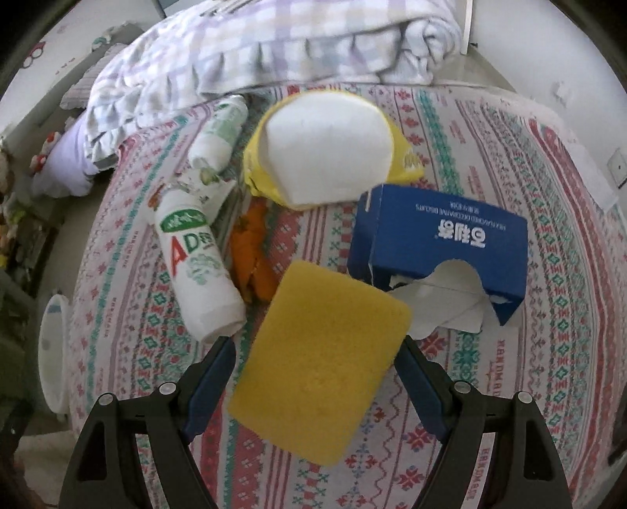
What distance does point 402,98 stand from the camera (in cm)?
20.2

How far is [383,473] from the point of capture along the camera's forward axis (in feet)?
0.326

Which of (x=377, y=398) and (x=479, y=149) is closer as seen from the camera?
(x=377, y=398)

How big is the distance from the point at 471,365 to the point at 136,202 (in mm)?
338

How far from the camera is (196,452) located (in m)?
0.116

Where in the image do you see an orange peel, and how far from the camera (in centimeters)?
[250, 251], 14.4 centimeters

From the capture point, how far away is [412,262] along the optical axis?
0.110m

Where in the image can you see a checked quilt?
(274,43)

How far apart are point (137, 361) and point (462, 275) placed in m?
0.229

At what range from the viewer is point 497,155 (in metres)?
0.159

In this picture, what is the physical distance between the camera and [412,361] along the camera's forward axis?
0.085m

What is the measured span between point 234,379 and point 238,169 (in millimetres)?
171

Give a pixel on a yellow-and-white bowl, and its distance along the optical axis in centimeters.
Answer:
(329, 153), 12.5 centimeters

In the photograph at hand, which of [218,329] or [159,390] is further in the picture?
[218,329]

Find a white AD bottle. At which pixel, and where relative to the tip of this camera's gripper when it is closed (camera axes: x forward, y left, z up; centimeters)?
(196, 266), offset (-0.9, 6.6, 4.1)

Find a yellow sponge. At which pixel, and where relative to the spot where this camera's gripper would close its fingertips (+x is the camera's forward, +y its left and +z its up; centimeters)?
[321, 345], offset (-3.8, -0.1, 0.9)

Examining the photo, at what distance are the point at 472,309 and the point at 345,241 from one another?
0.092 metres

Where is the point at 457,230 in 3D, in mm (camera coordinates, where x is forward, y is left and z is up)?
(106, -72, 23)

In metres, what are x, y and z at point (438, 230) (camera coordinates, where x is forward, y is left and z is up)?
(0.109, -0.062, 0.023)

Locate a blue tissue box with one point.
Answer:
(439, 243)

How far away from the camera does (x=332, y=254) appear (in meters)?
0.151

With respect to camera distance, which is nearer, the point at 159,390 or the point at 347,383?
the point at 159,390

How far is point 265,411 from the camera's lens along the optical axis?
3.61 inches
